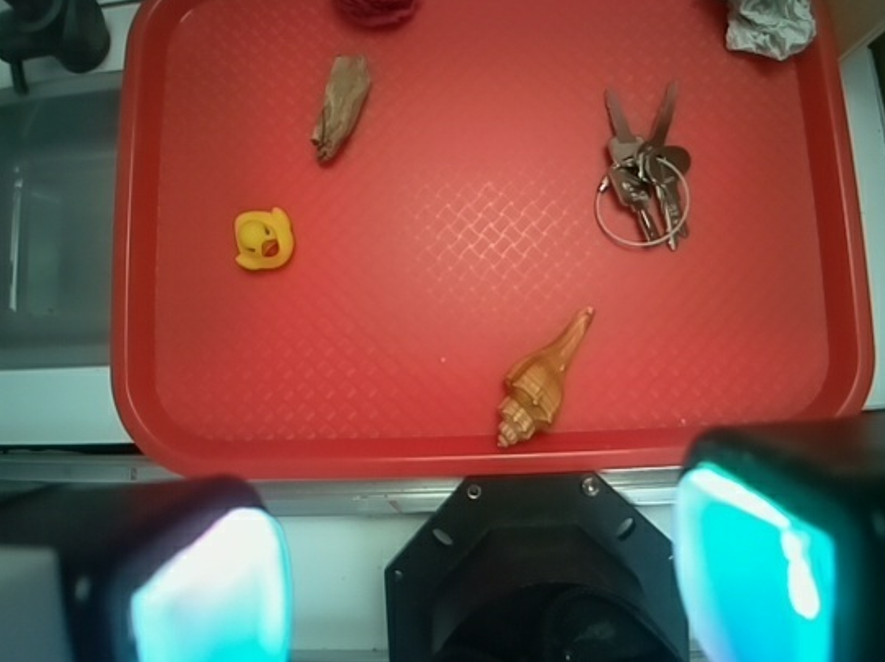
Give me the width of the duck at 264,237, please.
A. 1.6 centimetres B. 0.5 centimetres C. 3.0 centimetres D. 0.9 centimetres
C. 3.0 centimetres
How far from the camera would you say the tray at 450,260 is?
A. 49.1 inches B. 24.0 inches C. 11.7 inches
C. 11.7 inches
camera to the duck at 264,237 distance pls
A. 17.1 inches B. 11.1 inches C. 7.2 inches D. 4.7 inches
B. 11.1 inches
